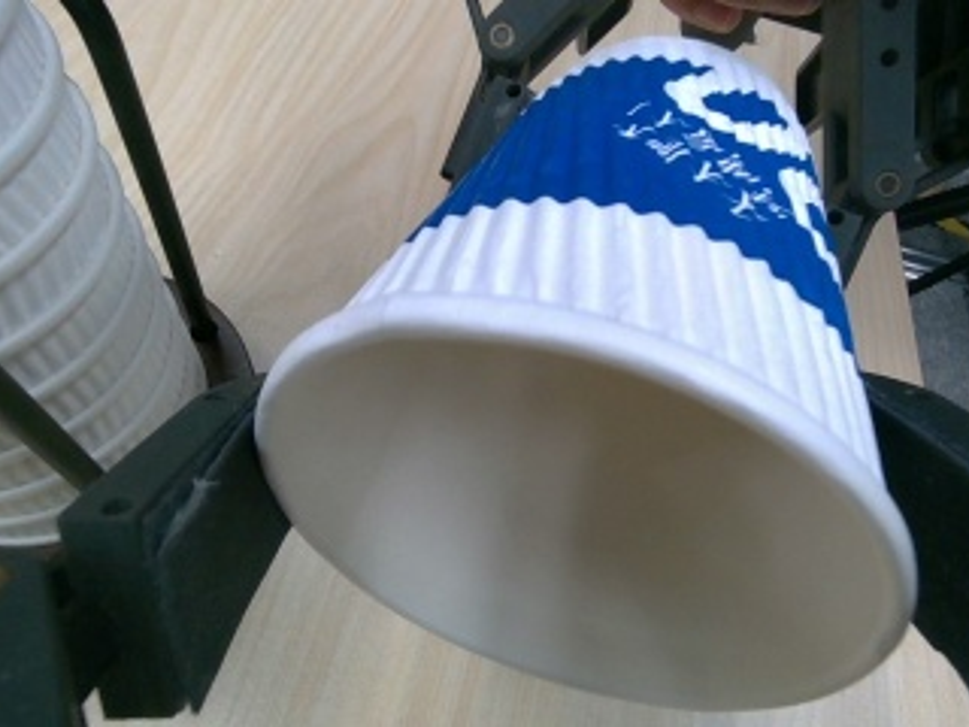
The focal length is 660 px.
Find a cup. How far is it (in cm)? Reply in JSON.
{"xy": [616, 268], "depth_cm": 5.7}
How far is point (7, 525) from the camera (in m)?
0.16
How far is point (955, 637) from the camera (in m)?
0.07
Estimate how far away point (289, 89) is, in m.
0.30
